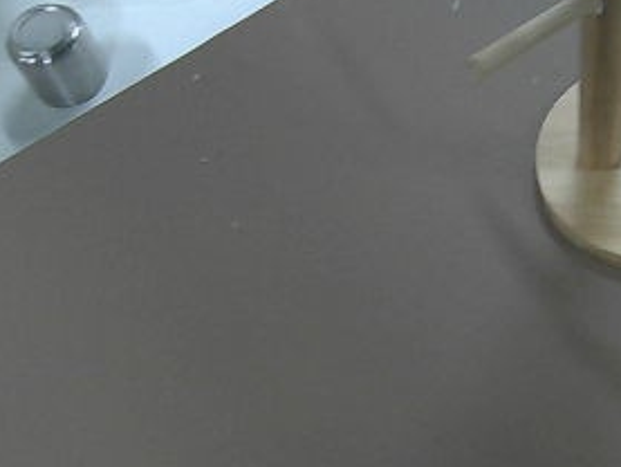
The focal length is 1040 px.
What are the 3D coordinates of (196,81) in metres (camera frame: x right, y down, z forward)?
(-0.068, -0.091, 0.649)

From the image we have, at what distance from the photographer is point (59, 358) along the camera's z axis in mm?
570

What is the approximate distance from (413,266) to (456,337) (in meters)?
0.049

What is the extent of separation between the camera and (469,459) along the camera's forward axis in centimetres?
48.8

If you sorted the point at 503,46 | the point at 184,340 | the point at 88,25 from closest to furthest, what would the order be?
the point at 503,46, the point at 184,340, the point at 88,25

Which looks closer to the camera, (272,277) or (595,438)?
(595,438)

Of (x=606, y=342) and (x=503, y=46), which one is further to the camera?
(x=606, y=342)

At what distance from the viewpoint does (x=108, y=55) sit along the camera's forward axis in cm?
81.7

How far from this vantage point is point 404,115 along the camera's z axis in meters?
0.601

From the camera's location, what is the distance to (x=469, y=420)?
0.498 meters

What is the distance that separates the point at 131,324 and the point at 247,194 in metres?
0.097

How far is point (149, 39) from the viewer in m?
0.817

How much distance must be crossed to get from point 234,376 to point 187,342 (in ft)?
0.113

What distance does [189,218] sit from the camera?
0.598 metres

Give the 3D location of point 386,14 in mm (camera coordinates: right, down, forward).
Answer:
(47, -133, 642)

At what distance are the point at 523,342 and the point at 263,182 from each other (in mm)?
178

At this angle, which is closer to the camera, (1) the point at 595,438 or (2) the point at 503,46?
(2) the point at 503,46

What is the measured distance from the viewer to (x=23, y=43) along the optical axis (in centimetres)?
77.1

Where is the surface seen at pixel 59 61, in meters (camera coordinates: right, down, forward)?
(-0.175, -0.120, 0.770)

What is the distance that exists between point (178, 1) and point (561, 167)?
15.46 inches

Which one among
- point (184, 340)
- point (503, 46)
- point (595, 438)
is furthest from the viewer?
point (184, 340)

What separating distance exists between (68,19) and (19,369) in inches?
11.83

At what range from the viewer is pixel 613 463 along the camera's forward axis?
0.471 m
